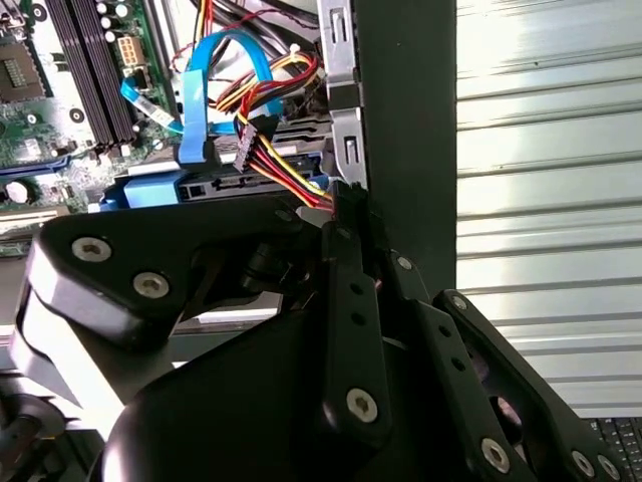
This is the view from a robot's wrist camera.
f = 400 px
**Estimate how far from the lens point column 62, row 458 is.
A. 33.9 inches
B. 67.7 inches**
B

**Could you estimate how far point column 35, row 43 is from the camera?
A. 12.0 inches
B. 8.3 inches**
A

**I want to know how far point column 259, row 376 is from the camera.
A. 5.7 inches
B. 2.8 inches**
B

**Distance of point column 346, row 15 from the lens?
A. 1.5 inches
B. 3.0 inches
C. 5.7 inches**
C

**I want the depth gap: how far behind point column 166, row 274 is point column 640, row 206?
A. 22.2 inches
B. 10.4 inches**
B

**Please report the distance between the lens and point column 508, row 53.
A. 11.7 inches
B. 6.8 inches**
A

